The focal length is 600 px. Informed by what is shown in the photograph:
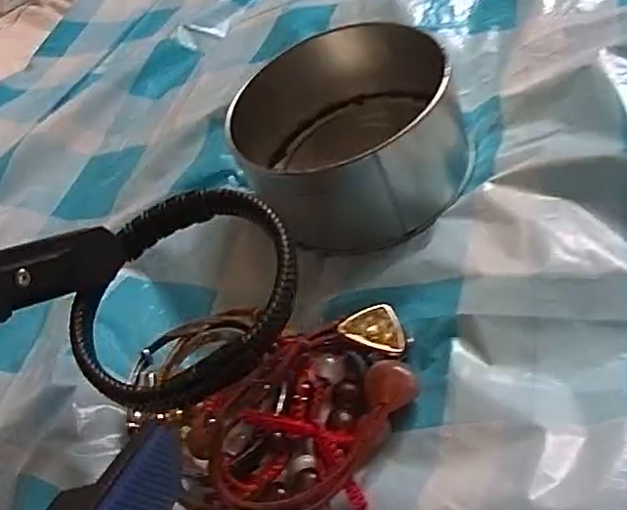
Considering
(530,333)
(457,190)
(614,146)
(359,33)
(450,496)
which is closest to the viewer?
(450,496)

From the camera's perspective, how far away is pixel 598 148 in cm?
20.5

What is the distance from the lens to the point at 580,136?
0.705 ft

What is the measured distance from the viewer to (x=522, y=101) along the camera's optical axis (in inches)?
9.81

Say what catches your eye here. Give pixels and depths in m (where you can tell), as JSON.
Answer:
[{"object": "tin", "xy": [347, 133], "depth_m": 0.284}, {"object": "black bracelet", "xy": [187, 290]}]

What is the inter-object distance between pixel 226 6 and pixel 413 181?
0.999ft

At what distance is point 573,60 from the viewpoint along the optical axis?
242 millimetres

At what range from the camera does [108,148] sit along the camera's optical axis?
0.387 metres

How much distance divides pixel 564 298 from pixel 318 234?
0.335 ft

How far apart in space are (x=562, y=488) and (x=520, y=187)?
121 millimetres

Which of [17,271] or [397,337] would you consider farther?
[397,337]

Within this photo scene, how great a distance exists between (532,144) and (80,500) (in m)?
0.209

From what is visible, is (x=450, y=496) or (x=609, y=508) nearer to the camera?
(x=609, y=508)

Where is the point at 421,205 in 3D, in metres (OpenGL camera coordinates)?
(0.042, 0.019, -0.231)

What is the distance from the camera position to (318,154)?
0.925 ft

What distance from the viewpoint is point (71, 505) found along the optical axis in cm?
8.6

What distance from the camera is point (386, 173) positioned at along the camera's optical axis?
21.6cm

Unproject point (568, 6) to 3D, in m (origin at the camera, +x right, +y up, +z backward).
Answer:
(0.127, 0.130, -0.270)
